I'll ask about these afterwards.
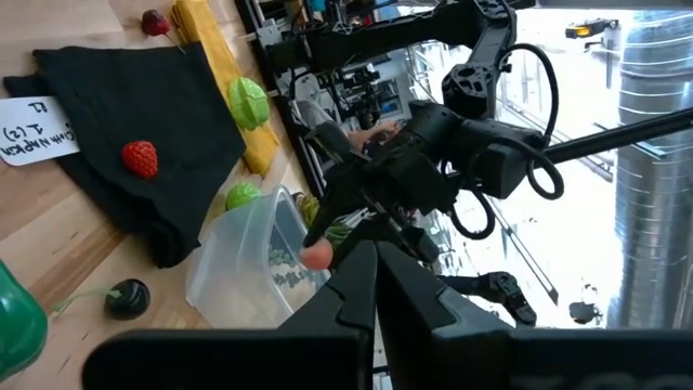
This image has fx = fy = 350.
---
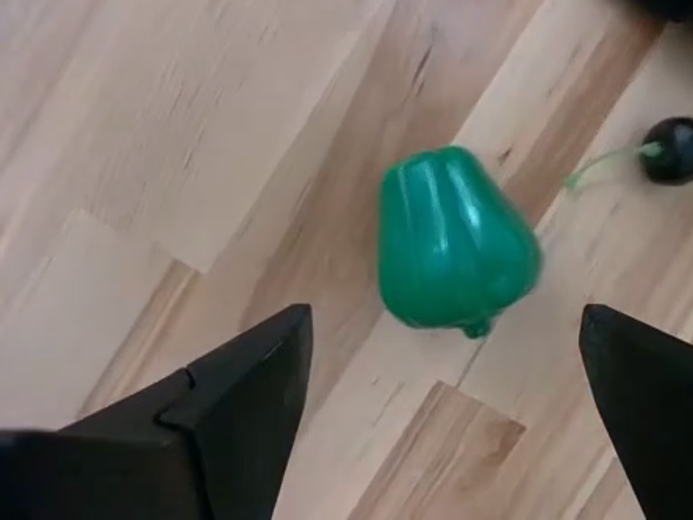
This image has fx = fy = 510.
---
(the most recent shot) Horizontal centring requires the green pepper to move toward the left.
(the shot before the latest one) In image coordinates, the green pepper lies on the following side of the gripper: left.
